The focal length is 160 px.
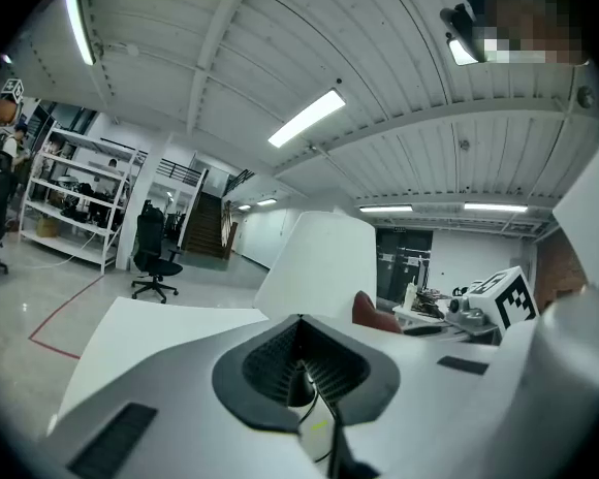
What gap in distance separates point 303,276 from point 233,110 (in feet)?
9.18

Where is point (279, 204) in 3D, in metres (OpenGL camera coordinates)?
(-0.670, 1.159, -5.112)

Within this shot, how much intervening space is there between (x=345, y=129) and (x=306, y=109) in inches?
33.00

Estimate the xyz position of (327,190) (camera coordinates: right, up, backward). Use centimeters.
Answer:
(71.1, 122.9, -377.6)

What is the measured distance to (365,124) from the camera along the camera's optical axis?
5.523 ft

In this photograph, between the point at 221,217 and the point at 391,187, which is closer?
the point at 391,187

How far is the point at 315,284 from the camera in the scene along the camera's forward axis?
0.20m

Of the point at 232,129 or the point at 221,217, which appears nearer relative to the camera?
the point at 232,129

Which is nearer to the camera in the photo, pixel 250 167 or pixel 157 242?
pixel 157 242

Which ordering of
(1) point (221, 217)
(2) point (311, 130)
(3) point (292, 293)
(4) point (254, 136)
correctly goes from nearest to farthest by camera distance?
(3) point (292, 293), (2) point (311, 130), (4) point (254, 136), (1) point (221, 217)

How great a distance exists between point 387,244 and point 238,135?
471.1cm

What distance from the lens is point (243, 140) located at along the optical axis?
2589 mm

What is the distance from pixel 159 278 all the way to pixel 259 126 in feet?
8.80

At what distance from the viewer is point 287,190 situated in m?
4.38

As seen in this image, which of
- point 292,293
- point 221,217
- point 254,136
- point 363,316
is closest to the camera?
point 363,316

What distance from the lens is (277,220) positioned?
500.7cm

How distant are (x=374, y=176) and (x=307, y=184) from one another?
5.389 feet

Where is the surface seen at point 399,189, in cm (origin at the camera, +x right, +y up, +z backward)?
(206.7, 104.3, -285.2)

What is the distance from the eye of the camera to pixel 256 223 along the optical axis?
18.304 feet

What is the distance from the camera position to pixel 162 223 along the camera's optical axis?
1804mm

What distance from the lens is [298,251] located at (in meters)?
0.22

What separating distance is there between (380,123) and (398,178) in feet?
4.31

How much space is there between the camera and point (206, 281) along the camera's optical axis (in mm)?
2750
